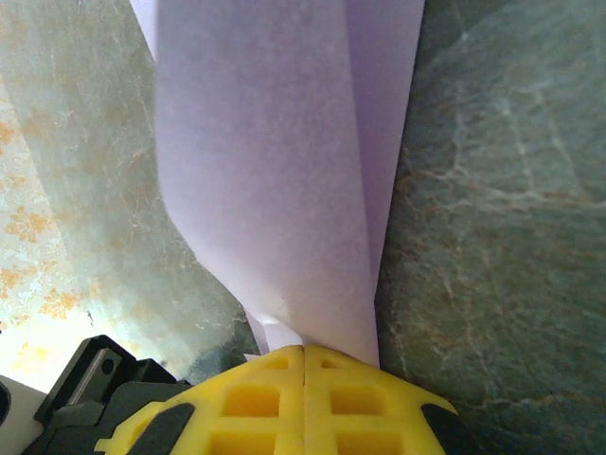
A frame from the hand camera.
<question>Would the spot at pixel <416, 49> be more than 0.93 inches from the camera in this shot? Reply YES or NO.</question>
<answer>YES</answer>
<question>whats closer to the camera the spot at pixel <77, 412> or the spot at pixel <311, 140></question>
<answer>spot at pixel <311, 140></answer>
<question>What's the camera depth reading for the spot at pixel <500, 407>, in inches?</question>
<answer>2.4</answer>
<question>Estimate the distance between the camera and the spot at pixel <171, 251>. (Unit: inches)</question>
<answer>6.5</answer>
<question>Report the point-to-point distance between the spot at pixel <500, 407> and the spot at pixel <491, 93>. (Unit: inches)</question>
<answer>1.9</answer>
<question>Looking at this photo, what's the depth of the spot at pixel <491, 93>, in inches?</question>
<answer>1.8</answer>
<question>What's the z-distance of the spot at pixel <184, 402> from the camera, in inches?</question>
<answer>2.5</answer>
